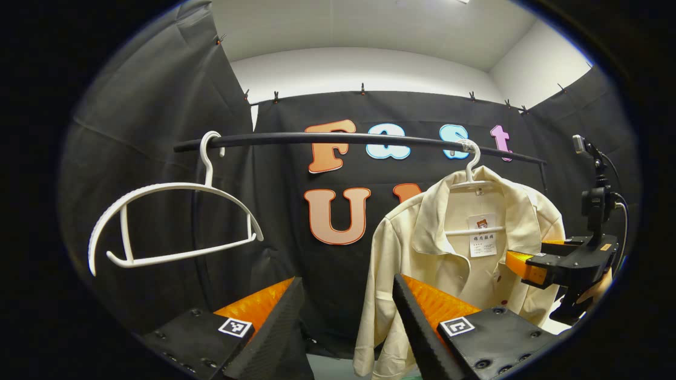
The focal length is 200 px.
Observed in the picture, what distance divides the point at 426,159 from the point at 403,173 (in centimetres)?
15.7

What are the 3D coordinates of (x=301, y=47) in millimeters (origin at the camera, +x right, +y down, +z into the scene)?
(-505, -2068, 1802)

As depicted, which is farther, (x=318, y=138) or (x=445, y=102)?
(x=445, y=102)

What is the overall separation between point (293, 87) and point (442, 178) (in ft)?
5.524

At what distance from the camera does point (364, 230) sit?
905mm

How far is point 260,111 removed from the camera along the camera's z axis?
1.138m

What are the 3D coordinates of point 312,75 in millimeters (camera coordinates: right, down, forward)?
(-288, -1379, 1723)

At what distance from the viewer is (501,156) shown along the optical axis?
1.088ft

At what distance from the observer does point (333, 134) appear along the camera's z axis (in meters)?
0.277

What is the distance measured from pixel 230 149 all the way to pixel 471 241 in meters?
0.955

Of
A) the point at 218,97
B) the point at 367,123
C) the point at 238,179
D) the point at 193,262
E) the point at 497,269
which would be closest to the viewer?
the point at 497,269

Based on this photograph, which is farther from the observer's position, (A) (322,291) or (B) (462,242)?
(A) (322,291)

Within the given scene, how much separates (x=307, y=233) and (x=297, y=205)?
172mm

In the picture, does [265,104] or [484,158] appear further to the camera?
[265,104]

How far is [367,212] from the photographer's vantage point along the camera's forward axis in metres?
0.914

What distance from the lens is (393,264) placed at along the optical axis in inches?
13.60

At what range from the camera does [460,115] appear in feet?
3.144

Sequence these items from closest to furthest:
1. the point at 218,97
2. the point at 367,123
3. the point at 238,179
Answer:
the point at 218,97, the point at 238,179, the point at 367,123

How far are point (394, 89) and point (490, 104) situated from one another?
28.44 inches

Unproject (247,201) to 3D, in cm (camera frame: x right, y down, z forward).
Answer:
(-45.0, 6.5, 88.4)

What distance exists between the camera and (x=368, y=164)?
947mm

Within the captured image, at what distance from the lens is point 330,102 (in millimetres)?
1107

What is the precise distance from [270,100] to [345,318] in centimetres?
165.5
